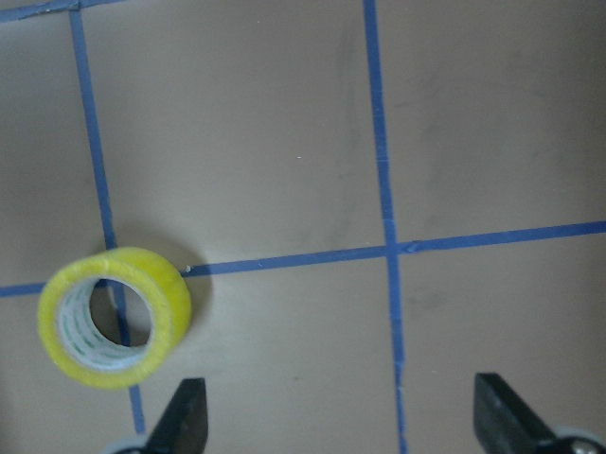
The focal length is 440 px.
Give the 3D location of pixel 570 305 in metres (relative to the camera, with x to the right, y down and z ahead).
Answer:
(0.227, 0.071, 0.378)

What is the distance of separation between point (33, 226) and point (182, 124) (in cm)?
16.6

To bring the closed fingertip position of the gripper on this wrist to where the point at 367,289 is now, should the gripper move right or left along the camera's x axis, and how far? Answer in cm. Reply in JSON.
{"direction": "right", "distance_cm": 4.1}

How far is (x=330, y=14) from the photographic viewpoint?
353 millimetres

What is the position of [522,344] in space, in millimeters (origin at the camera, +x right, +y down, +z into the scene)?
(188, 106, 385)

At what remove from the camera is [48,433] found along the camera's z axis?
0.420m

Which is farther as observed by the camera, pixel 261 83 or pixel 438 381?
pixel 438 381

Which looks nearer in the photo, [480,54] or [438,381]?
[480,54]

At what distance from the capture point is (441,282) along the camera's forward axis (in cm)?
38.0

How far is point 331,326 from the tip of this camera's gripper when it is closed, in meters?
0.233

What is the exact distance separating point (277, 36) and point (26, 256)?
11.73 inches

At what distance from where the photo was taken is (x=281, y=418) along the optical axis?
40.5 centimetres

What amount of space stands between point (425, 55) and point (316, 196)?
0.144 meters

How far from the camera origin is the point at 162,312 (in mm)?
346

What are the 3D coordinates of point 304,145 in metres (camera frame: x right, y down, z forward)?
(-0.004, -0.067, 0.369)

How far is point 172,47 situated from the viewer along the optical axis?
0.364m

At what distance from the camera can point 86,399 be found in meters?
0.414

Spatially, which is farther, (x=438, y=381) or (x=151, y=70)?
(x=438, y=381)

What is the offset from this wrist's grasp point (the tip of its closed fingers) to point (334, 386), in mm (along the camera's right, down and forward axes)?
(13, 88, 238)

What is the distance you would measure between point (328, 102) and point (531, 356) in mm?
284

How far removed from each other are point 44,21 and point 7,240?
19.6cm

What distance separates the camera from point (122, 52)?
36.7 cm

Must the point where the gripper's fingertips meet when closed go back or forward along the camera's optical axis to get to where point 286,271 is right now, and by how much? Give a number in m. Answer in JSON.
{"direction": "forward", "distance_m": 0.226}

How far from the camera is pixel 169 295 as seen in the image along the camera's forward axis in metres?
0.352

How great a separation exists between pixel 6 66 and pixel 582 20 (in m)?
0.480
